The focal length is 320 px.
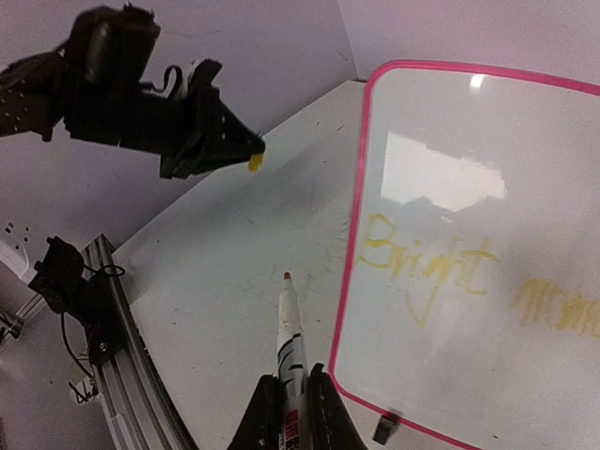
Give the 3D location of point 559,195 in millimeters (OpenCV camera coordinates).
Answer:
(155, -18, 143)

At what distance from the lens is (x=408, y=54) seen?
62.8 cm

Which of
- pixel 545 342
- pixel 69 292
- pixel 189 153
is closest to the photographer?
pixel 545 342

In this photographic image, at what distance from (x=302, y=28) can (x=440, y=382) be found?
0.74 m

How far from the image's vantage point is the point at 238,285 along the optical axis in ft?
1.45

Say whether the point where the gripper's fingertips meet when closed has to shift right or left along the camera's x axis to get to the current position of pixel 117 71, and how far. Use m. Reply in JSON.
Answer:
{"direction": "left", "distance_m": 0.140}

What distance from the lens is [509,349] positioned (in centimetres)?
17.0

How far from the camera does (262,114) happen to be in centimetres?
71.4

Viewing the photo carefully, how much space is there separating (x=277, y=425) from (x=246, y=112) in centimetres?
69.2

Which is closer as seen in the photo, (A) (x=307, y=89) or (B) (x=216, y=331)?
(B) (x=216, y=331)

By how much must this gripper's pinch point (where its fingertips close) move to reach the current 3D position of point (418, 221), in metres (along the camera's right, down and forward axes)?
(0.081, -0.054, 0.109)

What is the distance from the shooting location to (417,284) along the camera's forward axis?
0.21 metres

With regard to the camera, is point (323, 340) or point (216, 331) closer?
point (323, 340)

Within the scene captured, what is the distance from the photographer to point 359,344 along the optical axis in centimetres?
24.7

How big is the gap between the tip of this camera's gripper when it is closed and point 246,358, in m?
0.29

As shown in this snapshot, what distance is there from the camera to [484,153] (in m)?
0.17

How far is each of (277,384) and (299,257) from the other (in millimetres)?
357

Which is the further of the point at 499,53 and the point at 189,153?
the point at 499,53

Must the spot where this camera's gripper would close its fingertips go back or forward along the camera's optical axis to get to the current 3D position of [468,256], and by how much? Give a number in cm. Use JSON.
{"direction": "forward", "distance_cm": 9.1}

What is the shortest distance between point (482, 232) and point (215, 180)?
561 mm

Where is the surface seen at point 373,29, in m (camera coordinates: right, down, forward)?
(0.190, -0.464, 0.651)

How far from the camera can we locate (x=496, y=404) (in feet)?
0.59

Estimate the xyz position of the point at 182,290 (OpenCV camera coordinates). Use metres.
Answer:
(-0.170, 0.098, 0.469)

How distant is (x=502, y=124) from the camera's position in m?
0.16

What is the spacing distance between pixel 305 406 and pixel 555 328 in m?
0.18

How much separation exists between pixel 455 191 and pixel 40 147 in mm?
641

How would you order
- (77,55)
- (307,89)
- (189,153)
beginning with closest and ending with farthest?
(77,55)
(189,153)
(307,89)
